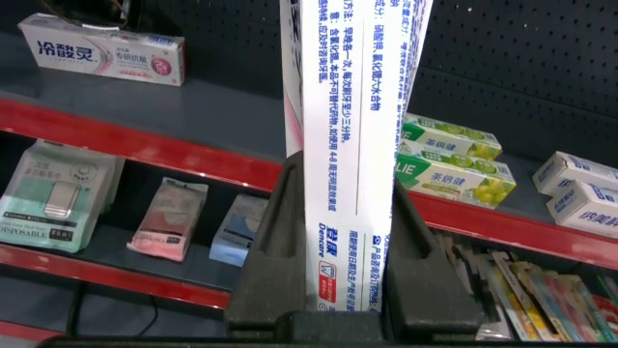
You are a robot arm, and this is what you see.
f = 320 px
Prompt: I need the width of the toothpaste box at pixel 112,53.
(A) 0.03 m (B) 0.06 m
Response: (B)

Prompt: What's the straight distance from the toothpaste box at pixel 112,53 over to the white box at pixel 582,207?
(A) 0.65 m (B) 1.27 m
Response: (A)

